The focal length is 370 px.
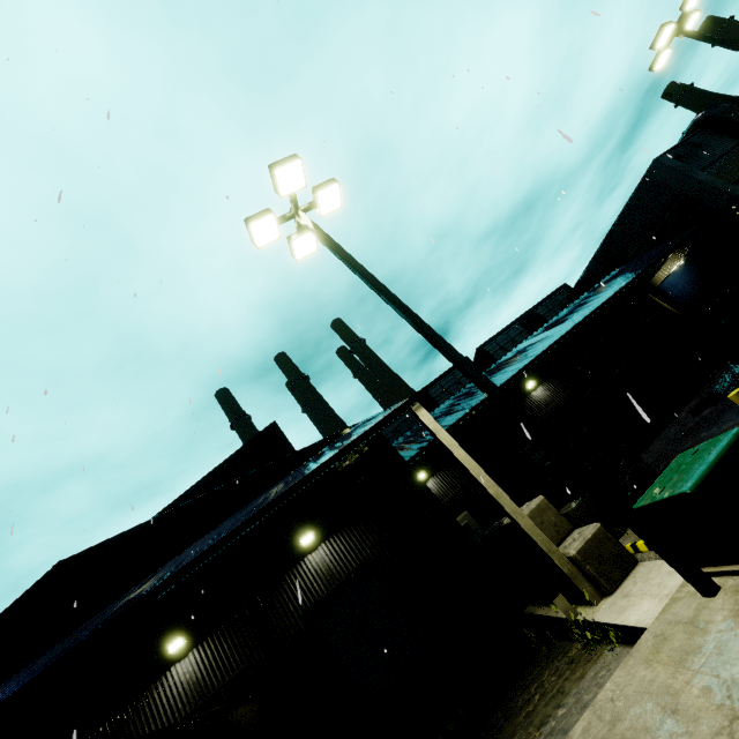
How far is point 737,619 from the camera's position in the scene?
3963 mm

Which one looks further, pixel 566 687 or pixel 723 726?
pixel 566 687

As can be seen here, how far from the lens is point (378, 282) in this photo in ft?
24.2

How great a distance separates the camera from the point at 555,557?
773 centimetres

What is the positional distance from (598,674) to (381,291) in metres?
7.67

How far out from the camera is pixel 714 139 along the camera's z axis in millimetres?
24219

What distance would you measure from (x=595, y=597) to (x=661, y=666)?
3.49 metres

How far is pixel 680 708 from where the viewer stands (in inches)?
141

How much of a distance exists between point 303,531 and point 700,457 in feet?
39.7

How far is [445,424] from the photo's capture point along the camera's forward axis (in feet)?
54.5

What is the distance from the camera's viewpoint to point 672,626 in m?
4.66

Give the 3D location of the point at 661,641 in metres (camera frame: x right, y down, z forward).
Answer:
(3.62, 3.38, 4.59)

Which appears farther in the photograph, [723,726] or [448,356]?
[448,356]

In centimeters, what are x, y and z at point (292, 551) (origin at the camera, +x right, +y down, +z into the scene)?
(-277, 656, 1334)

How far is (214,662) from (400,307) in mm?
12739

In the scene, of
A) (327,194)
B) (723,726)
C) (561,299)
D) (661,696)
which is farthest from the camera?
(561,299)

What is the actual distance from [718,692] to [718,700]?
9 centimetres

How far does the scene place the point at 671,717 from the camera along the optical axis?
11.8ft

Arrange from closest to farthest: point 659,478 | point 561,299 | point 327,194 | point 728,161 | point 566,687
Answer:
point 659,478, point 566,687, point 327,194, point 728,161, point 561,299

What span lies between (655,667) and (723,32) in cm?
8157

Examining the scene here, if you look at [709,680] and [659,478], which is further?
[659,478]

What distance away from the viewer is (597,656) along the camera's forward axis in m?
6.77

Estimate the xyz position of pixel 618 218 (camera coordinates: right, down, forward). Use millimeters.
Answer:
(17857, -10813, 26516)
